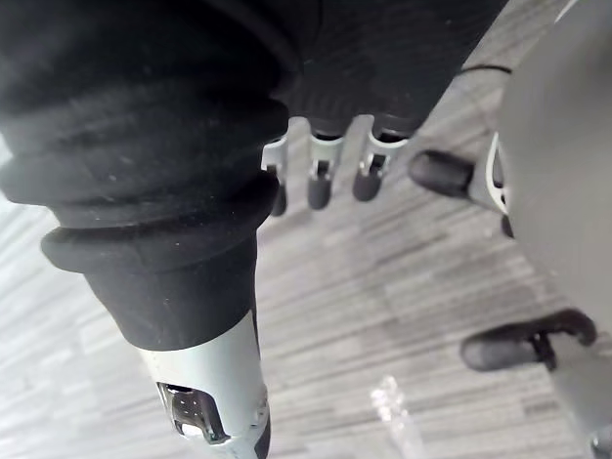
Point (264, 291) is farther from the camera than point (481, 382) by 14.7 cm.
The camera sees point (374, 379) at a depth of 56.9 cm.
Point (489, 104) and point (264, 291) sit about 55.3 cm from each other.
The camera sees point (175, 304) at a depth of 5.8 cm.
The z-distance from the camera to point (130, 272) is 5.3 cm.
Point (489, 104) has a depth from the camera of 51.6 cm.
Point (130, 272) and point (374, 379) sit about 61.3 cm from each other.
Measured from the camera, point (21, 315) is 101.5 cm away.
